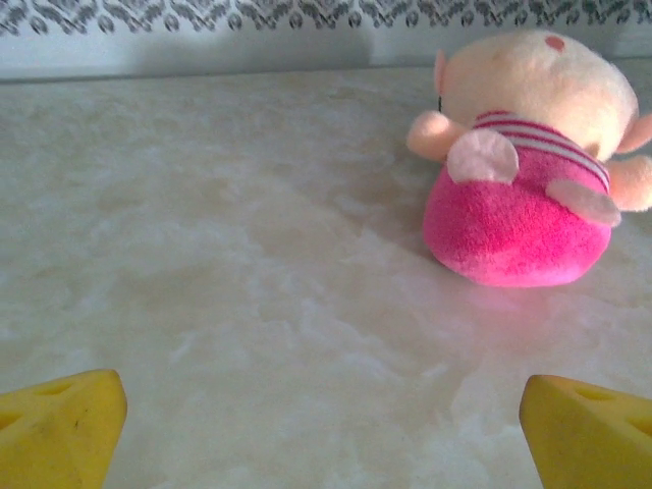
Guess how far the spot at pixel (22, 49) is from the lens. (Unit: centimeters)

38

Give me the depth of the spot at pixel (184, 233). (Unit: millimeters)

243

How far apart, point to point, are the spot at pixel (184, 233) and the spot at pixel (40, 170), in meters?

0.14

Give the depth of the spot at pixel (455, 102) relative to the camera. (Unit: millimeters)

248

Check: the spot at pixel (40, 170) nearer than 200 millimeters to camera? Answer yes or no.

no

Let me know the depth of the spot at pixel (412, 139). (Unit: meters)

0.22

